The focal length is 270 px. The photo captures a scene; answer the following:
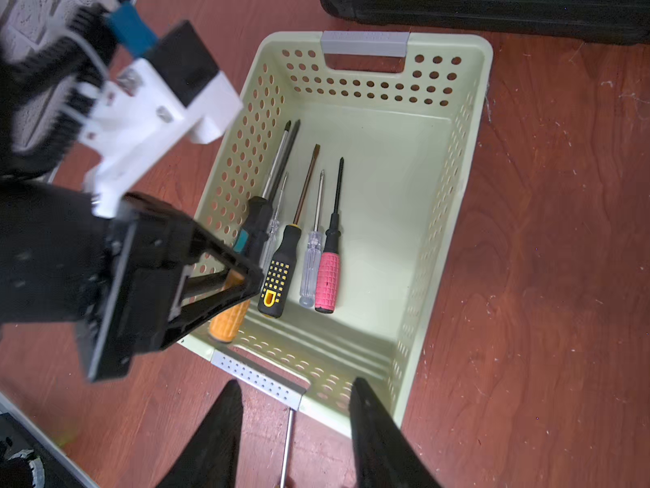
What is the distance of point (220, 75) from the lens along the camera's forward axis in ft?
0.439

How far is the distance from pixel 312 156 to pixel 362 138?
6.0 cm

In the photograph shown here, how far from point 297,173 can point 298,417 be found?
0.796 ft

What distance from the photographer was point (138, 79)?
110 millimetres

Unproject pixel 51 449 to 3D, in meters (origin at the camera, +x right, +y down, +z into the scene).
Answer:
(-0.347, 0.244, 0.319)

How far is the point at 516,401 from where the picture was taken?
9.54 inches

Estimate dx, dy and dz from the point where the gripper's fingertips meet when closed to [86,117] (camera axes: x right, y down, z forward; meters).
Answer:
(-0.087, -0.097, 0.005)

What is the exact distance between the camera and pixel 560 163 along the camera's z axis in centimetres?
27.4

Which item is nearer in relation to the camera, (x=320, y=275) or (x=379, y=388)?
(x=379, y=388)

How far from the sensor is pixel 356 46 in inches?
10.03

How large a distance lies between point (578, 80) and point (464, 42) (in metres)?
0.145

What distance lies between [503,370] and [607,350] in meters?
0.076

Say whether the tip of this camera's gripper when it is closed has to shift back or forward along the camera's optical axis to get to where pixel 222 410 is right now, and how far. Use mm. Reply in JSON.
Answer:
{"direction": "back", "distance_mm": 19}

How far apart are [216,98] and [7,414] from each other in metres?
0.525

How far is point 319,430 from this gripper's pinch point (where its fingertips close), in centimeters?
20.5

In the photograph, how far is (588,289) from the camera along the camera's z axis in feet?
0.819

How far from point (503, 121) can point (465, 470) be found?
0.986 feet

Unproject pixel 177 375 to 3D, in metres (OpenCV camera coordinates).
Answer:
(-0.173, 0.143, 0.305)

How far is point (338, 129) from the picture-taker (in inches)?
12.74

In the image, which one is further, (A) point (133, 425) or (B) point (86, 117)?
(A) point (133, 425)

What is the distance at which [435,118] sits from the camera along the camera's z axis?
0.302 metres

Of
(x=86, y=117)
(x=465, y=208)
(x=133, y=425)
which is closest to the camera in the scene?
(x=86, y=117)

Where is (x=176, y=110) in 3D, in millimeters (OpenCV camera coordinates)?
(-69, -58, 120)

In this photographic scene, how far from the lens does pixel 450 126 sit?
0.973ft

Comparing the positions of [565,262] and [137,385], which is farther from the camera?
[137,385]

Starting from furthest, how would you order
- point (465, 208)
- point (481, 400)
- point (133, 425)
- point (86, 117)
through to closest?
point (133, 425) → point (465, 208) → point (481, 400) → point (86, 117)

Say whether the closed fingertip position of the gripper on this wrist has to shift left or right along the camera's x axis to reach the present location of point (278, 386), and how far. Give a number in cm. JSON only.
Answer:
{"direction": "left", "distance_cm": 2.7}
